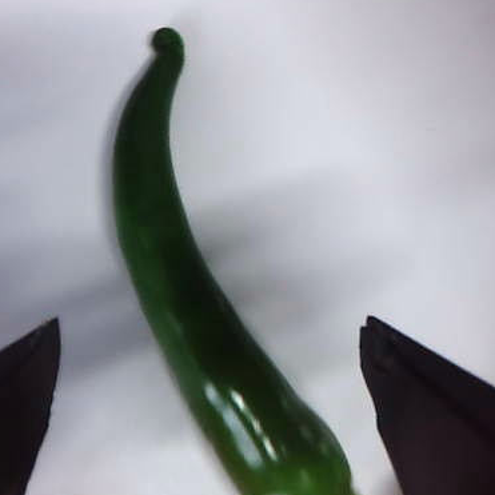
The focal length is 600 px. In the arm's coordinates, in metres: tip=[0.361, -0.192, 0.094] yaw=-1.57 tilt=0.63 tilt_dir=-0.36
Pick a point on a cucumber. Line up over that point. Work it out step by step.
Cucumber: pixel (176, 258)
Where the gripper would land: (174, 343)
Gap right in the image ≈ 0.001 m
Gap up in the image ≈ 0.025 m
Image right, in the arm's axes = (cos(yaw), sin(yaw)) = (cos(-1.57), sin(-1.57)) = (0.001, -1.000)
Image up, in the arm's axes = (-sin(yaw), cos(yaw)) = (1.000, 0.001)
Move = gap right × image right + gap up × image up = 0.001 × (0.001, -1.000) + 0.025 × (1.000, 0.001) = (0.025, -0.001) m
New position = tip + move = (0.361, -0.192) + (0.025, -0.001) = (0.386, -0.193) m
Length of the move = √(0.025² + (-0.001)²) = 0.025 m
Already lined up (within 0.02 m)? 0.025 ≥ 0.02, so no
